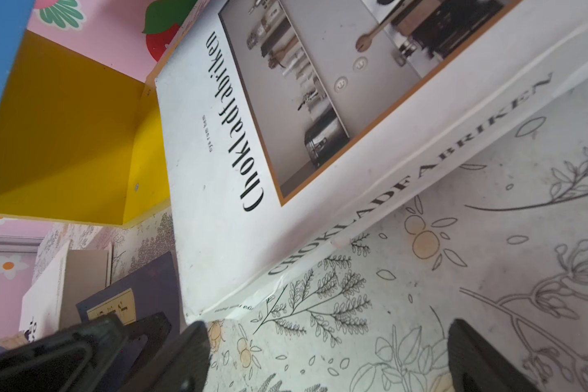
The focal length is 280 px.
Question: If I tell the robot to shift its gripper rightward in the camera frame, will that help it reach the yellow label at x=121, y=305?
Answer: No

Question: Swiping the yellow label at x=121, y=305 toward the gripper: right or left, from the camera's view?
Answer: Right

